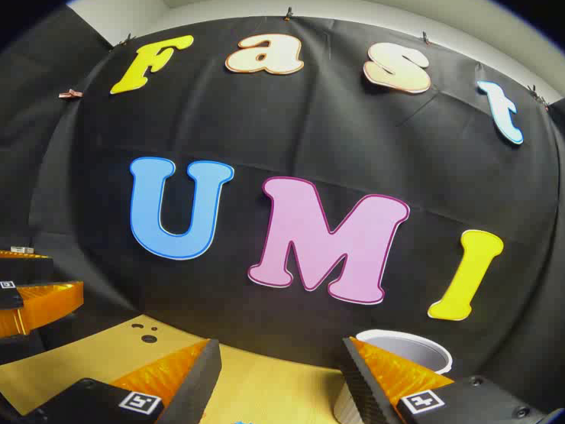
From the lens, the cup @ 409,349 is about 0.45m away.
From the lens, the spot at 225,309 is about 0.66m away.
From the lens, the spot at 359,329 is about 0.60m away.
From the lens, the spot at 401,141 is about 0.55m away.
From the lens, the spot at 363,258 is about 0.58m away.
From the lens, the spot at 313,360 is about 0.63m away.
